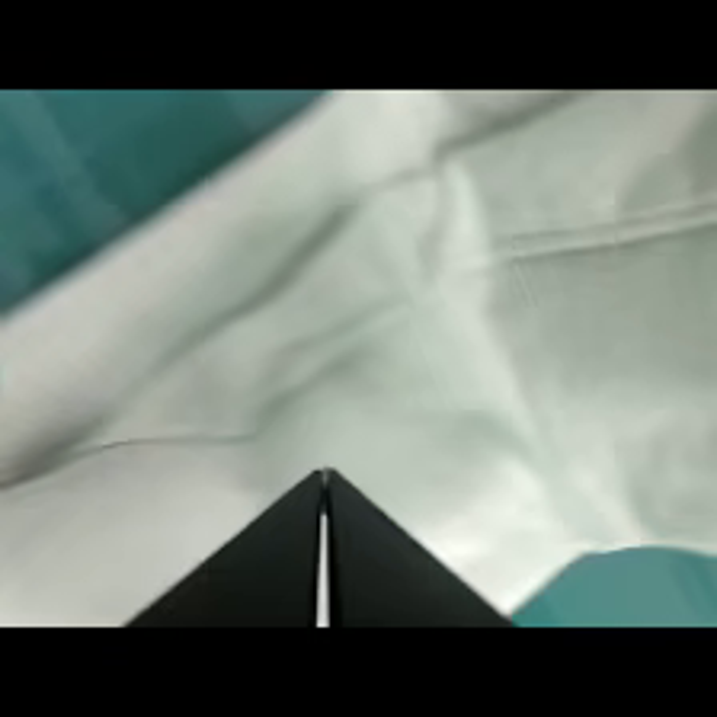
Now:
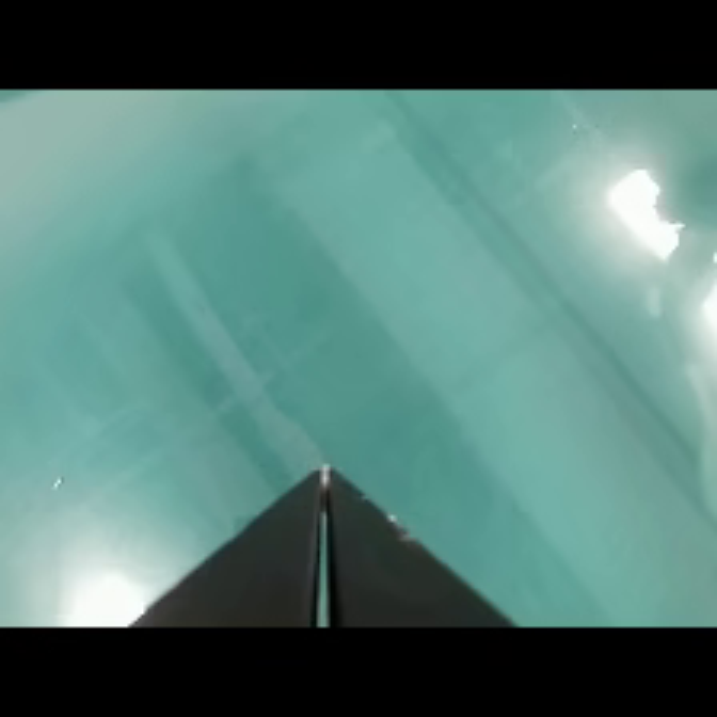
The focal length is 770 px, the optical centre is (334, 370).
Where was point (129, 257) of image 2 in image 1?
out of view
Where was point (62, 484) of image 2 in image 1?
out of view
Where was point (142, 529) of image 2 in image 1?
out of view
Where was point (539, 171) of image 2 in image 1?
out of view
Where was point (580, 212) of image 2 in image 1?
out of view
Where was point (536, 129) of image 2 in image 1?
out of view
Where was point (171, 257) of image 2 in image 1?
out of view
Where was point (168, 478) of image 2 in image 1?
out of view
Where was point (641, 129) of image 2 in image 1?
out of view
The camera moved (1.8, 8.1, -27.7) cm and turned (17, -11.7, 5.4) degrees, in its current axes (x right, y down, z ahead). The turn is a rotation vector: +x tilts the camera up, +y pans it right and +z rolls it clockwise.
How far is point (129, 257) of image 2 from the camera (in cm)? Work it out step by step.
Match in image 1: out of view, so can't triangulate
Estimated depth ≈ 52.8 cm
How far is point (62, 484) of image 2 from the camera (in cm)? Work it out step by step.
Match in image 1: out of view, so can't triangulate
Estimated depth ≈ 48.7 cm
